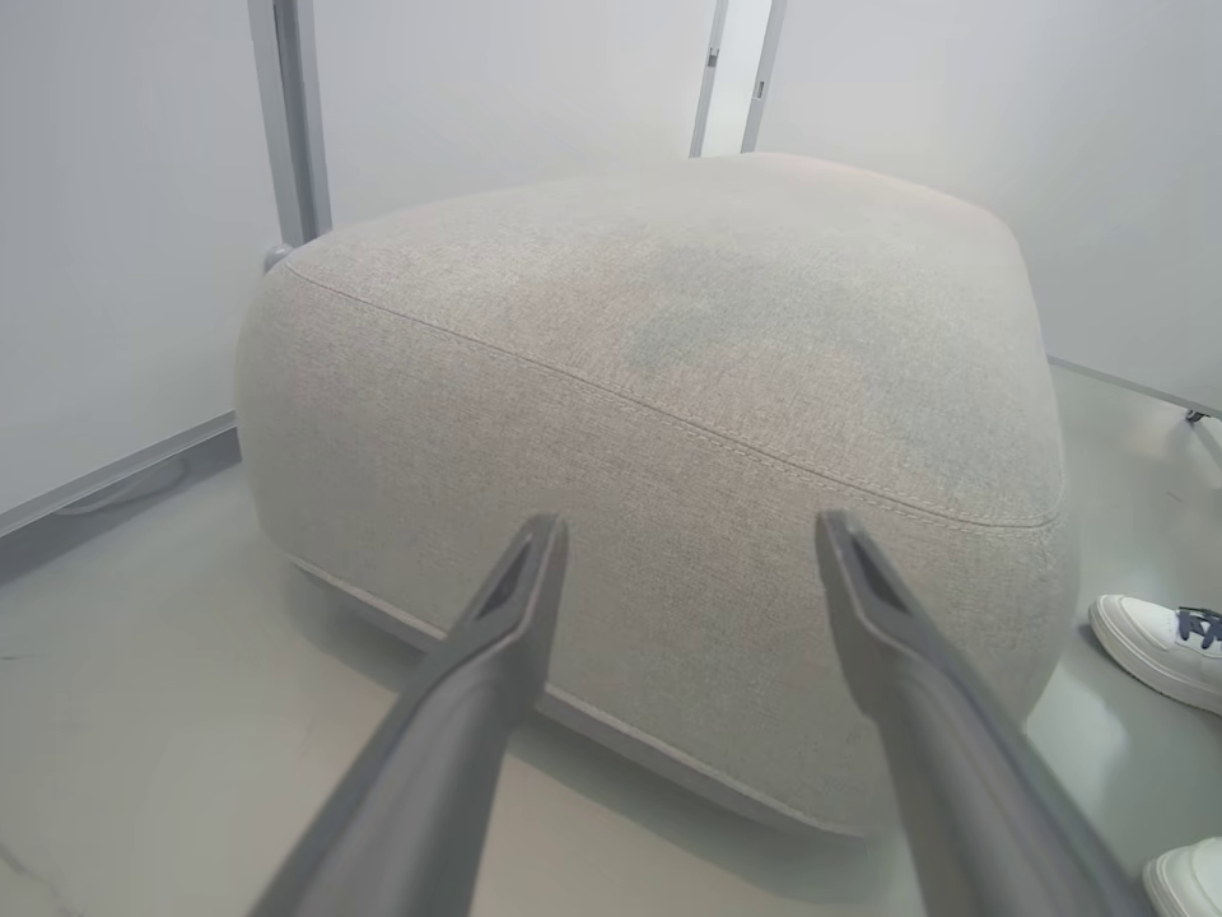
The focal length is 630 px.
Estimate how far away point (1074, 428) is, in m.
1.255
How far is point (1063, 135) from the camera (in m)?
1.160
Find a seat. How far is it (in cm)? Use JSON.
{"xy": [676, 320], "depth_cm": 35.8}
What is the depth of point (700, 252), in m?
0.446
